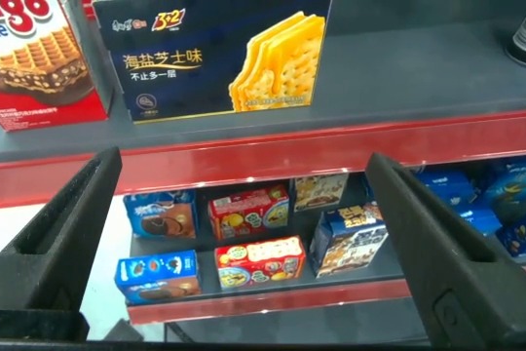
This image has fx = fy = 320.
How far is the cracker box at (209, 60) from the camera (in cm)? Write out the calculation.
True size ≈ 14.8 cm
Opposite edges: (112, 60), (318, 60)
Apparent size = 318 - 112 = 206 px
Depth = focal length × true size / apparent size = 320 × 14.8 / 206 = 23.0 cm
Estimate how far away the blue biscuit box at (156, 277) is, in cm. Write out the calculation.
True size ≈ 12.8 cm
Opposite edges: (116, 283), (197, 273)
Apparent size = √((197 - 116)² + (283 - 273)²) = 82 px
Depth = focal length × true size / apparent size = 320 × 12.8 / 82 = 50.0 cm
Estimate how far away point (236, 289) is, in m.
0.56
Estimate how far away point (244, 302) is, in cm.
56.6
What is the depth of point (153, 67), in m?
0.23
